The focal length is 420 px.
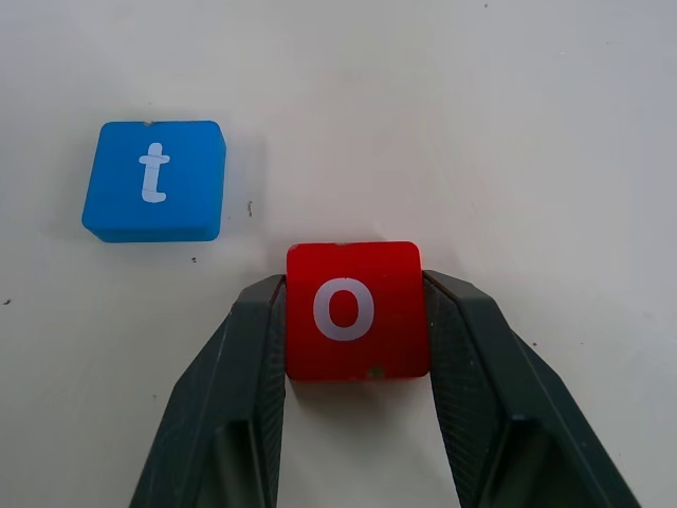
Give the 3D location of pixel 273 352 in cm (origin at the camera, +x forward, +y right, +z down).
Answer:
(7.4, -1.0, 1.8)

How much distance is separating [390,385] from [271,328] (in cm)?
4.6

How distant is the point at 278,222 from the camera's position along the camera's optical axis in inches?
4.61

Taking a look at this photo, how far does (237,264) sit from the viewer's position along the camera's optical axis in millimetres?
112

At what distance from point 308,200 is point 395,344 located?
1.94 inches

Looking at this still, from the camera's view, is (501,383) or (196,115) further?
(196,115)

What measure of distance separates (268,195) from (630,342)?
4.18 inches

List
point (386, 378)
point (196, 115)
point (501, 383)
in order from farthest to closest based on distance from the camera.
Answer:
1. point (196, 115)
2. point (386, 378)
3. point (501, 383)

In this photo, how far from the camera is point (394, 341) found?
0.302 feet

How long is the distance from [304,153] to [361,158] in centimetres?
1.7

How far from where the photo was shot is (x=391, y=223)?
0.119 metres

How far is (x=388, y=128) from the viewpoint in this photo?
0.421ft

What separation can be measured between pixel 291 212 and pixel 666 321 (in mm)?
107

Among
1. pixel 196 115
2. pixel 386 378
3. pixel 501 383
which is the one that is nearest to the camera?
pixel 501 383

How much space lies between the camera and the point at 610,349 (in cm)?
10.8

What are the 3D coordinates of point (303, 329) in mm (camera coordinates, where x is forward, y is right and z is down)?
(93, -7, 17)

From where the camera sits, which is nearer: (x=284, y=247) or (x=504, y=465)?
(x=504, y=465)

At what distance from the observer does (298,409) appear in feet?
0.336

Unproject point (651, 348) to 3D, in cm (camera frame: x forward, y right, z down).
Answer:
(10.9, 8.4, 2.5)

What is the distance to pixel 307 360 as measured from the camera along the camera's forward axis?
92 millimetres

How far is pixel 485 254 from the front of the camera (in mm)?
116

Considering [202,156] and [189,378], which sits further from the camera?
[202,156]

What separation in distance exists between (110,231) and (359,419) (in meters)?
0.077
